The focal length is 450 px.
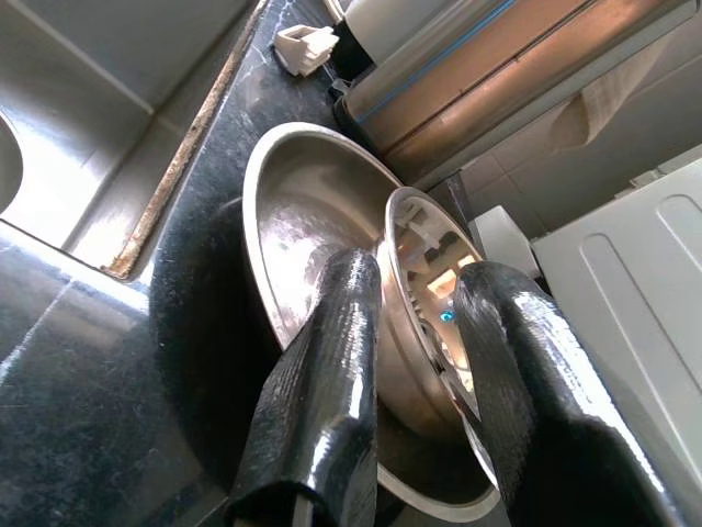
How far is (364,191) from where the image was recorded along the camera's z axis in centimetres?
27.4

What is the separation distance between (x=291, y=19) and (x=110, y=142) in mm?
227

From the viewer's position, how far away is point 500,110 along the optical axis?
0.351 metres

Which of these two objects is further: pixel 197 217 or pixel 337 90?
pixel 337 90

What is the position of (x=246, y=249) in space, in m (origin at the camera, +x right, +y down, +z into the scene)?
(-0.034, -0.003, 0.142)

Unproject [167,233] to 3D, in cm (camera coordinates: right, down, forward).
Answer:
(-6.3, -0.9, 15.0)

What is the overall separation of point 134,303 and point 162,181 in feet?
0.231

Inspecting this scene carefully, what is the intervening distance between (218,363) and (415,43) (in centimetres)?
29.5

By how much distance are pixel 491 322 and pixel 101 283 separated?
10.3 centimetres

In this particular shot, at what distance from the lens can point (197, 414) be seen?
126 mm

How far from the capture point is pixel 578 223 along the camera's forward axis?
0.524 m

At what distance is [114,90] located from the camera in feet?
1.600

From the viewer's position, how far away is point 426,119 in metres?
0.361

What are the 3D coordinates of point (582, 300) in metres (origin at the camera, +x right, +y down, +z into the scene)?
(0.254, 0.045, 0.473)

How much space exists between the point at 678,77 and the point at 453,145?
17.26 inches

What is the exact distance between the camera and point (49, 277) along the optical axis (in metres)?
0.110

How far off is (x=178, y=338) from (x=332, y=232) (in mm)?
126

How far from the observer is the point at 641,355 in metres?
0.406

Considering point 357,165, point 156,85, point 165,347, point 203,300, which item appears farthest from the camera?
point 156,85

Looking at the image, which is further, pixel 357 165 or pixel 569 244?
pixel 569 244

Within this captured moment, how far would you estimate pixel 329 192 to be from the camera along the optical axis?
0.828 ft

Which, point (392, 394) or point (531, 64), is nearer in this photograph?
point (392, 394)

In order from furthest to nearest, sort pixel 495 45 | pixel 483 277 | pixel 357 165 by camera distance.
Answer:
pixel 495 45 > pixel 357 165 > pixel 483 277
